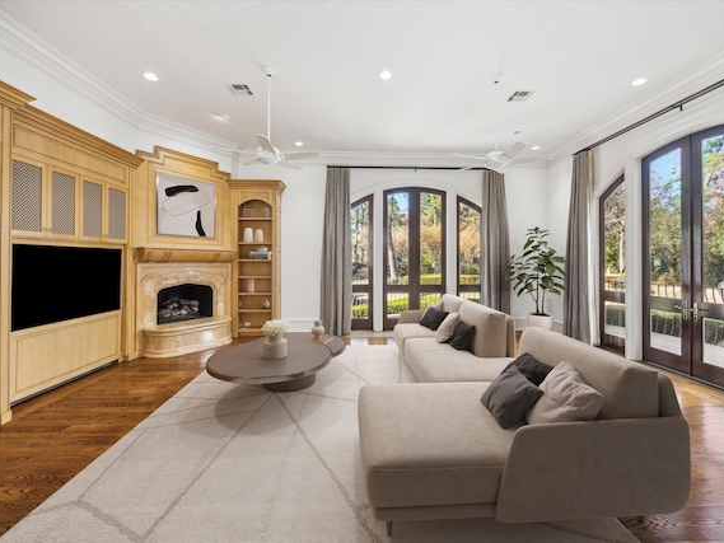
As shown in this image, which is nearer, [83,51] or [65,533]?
[65,533]

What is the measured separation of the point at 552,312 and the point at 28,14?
7.83 meters

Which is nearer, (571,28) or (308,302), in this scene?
(571,28)

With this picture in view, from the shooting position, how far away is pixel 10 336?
9.69ft

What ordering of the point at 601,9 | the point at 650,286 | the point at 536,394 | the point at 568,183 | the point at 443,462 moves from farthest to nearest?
the point at 568,183 > the point at 650,286 > the point at 601,9 > the point at 536,394 > the point at 443,462

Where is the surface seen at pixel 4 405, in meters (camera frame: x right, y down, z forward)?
(-2.99, 1.12, 2.74)

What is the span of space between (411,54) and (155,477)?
3.99 m

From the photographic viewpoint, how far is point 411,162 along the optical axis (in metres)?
6.17

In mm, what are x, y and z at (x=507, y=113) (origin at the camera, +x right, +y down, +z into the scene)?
(1986, -2159, 4481)

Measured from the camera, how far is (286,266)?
6.19 meters

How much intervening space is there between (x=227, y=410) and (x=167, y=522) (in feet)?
4.20

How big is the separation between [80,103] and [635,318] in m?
7.41

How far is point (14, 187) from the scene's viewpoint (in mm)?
3013

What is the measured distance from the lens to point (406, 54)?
3181 mm

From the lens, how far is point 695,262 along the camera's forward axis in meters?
3.73

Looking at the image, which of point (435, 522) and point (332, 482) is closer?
point (435, 522)

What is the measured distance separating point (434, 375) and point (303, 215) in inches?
169

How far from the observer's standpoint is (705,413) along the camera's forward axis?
290 cm

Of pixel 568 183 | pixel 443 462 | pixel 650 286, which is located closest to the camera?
pixel 443 462

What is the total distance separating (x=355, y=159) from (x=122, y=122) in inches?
138

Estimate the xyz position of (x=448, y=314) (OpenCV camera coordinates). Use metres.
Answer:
(1.11, 0.55, 4.18)

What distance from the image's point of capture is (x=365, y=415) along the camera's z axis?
76.2 inches

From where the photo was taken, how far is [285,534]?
1623 mm
